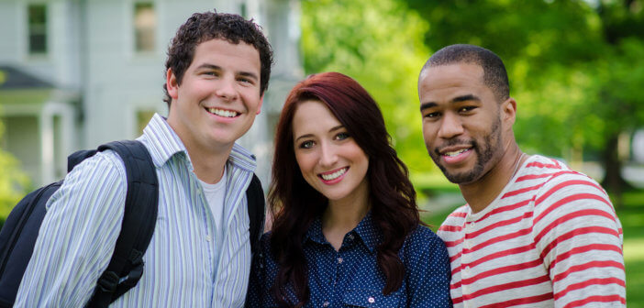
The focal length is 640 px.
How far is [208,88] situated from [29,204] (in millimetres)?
921

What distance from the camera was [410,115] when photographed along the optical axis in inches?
1037

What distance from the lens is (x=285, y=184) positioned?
3648 mm

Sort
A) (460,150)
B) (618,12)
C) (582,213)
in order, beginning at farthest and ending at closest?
1. (618,12)
2. (460,150)
3. (582,213)

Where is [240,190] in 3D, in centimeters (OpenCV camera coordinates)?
(-42, 19, 329)

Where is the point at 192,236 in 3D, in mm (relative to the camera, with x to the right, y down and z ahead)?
(-591, 374, 2920)

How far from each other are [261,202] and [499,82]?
56.5 inches

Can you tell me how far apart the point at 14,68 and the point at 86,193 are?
1916cm

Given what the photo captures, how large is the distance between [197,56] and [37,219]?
1018 millimetres

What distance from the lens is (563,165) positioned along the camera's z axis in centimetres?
278

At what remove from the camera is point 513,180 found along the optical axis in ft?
9.41

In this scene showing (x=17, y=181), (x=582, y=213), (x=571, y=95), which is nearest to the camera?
(x=582, y=213)

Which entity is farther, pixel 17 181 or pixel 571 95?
pixel 571 95

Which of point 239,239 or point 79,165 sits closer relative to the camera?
point 79,165

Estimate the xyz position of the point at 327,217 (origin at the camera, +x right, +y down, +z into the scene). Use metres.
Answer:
(0.03, 0.36, 3.58)

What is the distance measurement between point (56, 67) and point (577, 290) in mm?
19471

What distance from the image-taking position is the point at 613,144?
2523 cm

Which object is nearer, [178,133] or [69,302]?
[69,302]

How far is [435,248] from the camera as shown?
3193 mm

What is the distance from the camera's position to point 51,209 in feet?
8.32

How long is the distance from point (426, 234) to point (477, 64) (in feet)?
3.01

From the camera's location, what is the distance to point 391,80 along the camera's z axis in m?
24.3

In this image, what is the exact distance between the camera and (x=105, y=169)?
2.62 metres
